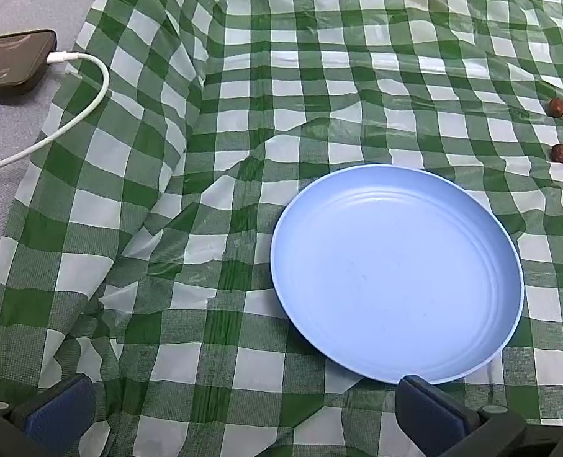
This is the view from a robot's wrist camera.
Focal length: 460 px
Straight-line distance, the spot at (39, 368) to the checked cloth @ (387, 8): 23 in.
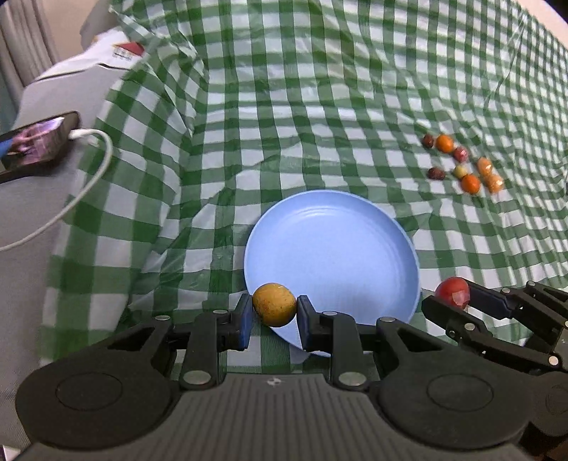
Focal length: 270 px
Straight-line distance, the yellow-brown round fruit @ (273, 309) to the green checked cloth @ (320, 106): 17 in.
